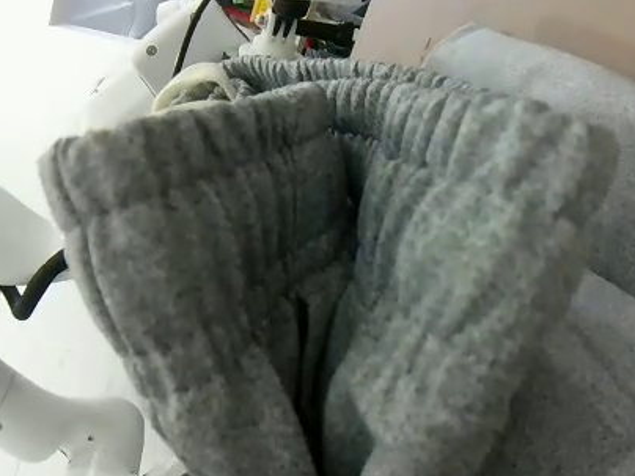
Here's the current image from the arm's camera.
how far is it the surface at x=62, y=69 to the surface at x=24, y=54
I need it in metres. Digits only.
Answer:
0.31
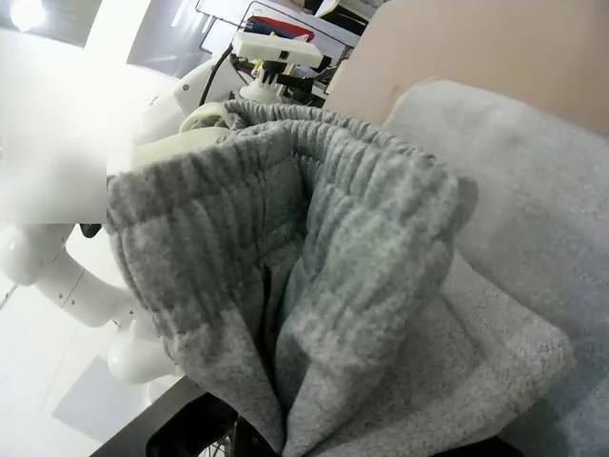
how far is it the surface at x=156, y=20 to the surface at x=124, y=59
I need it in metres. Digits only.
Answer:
0.60
